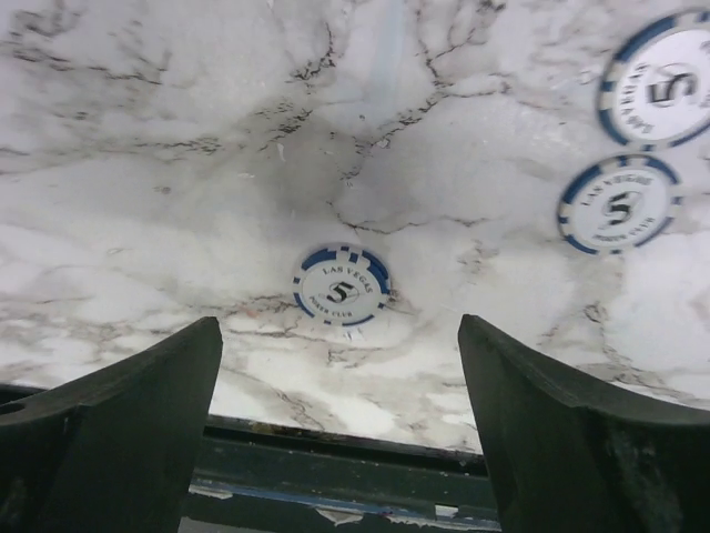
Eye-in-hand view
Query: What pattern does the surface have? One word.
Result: Marble
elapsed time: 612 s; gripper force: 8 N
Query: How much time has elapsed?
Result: 612 seconds
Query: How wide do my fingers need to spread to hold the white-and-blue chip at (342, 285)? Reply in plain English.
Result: Looks like 4 cm.
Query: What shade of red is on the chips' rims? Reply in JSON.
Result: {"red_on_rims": false, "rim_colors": ["blue", "white"]}
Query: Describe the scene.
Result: Three round poker chips, white with blue around the rim, lie on a white surface with grey marble veining. Two are close together at the right, one of them cut off by the photo's edge, and the third is near the middle. Two dark gripper fingers reach in from the bottom, where a dark strip runs along the surface's edge.
